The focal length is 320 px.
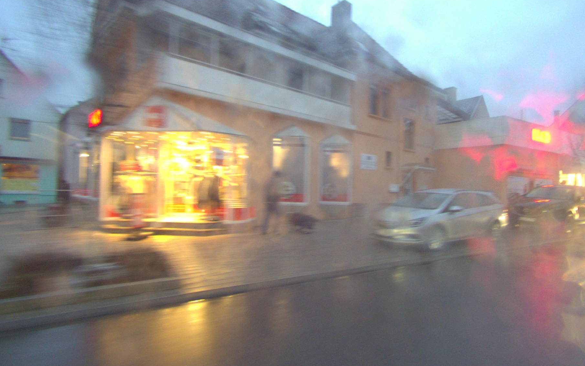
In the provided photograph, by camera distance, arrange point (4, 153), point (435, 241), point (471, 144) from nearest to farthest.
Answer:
1. point (435, 241)
2. point (471, 144)
3. point (4, 153)

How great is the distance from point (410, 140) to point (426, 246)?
1164 cm

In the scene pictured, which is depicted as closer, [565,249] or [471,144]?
[565,249]

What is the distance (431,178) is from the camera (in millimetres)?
19355

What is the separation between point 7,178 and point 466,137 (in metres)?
30.0

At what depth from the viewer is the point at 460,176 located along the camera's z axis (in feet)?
59.4

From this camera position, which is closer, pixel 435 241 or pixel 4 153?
pixel 435 241

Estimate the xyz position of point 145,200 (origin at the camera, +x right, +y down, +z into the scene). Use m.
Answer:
(-4.66, 0.52, 10.15)

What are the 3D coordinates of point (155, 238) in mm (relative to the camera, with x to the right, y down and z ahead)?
(-3620, 1419, 8493)

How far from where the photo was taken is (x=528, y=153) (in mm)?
18206

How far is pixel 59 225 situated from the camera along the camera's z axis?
34.7 ft

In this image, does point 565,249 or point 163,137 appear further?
point 163,137

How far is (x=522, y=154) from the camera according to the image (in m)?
17.9

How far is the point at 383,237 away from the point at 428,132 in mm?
13541

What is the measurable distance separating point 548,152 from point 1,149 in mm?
35839

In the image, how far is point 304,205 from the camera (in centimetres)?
1276

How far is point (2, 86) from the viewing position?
72.5 ft

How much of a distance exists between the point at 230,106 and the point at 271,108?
1.51 meters

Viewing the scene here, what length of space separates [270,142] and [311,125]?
7.32ft

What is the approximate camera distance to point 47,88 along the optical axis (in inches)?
195

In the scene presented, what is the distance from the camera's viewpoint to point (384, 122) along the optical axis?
16325 mm

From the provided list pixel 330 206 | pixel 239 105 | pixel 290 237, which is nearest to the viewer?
pixel 290 237

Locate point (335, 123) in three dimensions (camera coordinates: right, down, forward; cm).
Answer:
(185, -244, 1355)
